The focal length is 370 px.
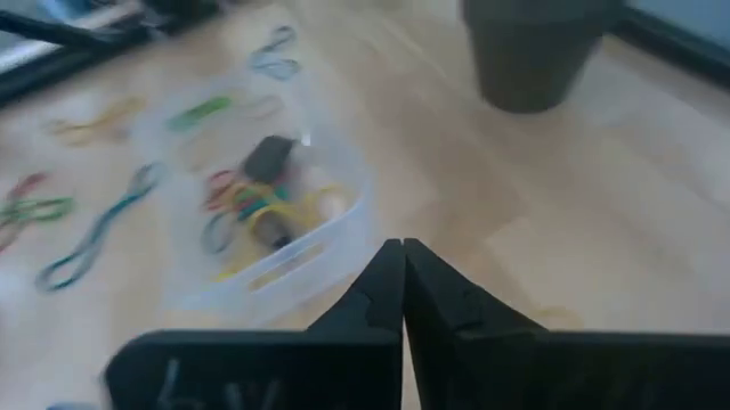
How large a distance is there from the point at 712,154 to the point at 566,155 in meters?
0.098

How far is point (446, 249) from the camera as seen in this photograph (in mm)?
270

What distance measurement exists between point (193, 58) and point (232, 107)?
0.150m

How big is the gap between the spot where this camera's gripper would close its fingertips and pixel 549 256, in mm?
187

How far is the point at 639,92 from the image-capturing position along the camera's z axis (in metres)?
0.319

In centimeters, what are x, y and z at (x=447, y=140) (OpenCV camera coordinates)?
(7.8, -5.8, 33.1)

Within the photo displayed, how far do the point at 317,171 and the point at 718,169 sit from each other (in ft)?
1.009

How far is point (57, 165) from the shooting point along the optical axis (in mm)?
427

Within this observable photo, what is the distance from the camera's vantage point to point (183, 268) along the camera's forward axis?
307 mm

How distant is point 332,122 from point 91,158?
28.6 centimetres

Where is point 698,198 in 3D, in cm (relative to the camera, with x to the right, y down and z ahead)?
(23.5, -0.4, 25.5)

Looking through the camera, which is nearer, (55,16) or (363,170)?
(363,170)

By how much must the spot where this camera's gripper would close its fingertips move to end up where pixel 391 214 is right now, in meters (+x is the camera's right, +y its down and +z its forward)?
(0.014, -0.011, 0.188)

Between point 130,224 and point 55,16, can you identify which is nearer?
point 130,224

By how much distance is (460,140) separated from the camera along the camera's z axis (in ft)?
1.075

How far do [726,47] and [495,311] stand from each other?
1.362ft

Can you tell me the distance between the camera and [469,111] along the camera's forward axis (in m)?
0.347

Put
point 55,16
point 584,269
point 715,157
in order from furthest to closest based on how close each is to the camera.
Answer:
1. point 55,16
2. point 715,157
3. point 584,269

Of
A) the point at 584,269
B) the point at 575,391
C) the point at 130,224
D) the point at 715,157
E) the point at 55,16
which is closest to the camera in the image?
the point at 575,391

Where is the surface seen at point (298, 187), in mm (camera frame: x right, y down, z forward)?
(-57, -16, 333)

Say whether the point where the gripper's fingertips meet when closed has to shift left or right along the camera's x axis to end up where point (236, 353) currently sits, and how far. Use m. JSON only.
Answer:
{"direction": "left", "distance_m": 0.022}

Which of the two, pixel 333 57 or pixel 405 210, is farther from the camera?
pixel 333 57

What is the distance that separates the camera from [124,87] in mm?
500

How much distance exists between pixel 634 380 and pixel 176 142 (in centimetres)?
44.6

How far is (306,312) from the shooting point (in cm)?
26.3

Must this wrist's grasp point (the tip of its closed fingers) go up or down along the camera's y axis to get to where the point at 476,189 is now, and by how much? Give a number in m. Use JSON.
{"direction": "up", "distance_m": 0.031}

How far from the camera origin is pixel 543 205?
275mm
